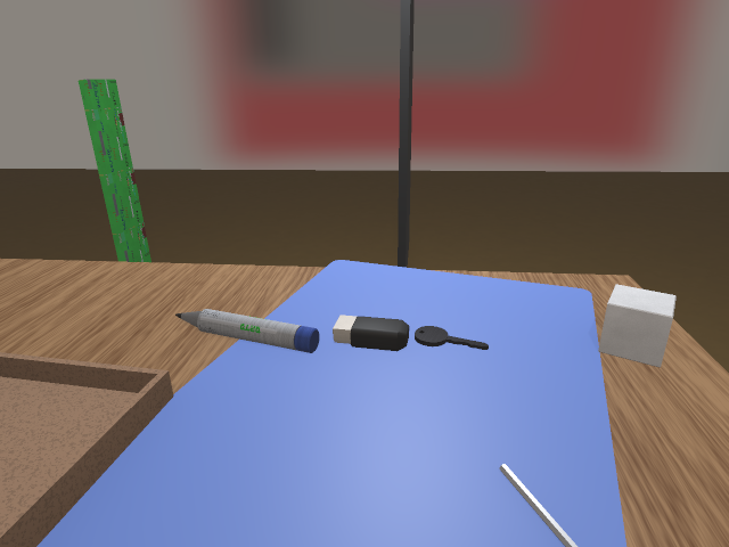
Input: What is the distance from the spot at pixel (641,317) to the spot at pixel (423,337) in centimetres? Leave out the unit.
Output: 15
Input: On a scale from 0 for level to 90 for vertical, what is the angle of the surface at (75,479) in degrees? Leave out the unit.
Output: 90
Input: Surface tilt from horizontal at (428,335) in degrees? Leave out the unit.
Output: 1
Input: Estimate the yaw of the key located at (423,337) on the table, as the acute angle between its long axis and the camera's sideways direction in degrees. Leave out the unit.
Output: 33
